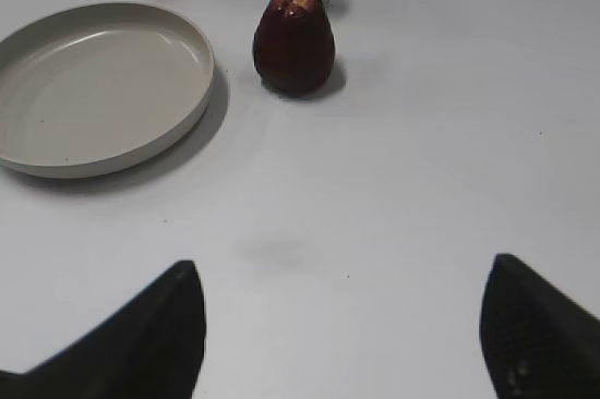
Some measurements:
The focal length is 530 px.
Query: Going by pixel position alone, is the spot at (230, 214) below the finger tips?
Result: no
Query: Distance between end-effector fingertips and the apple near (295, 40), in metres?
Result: 0.358 m
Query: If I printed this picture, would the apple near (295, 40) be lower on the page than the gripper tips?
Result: no
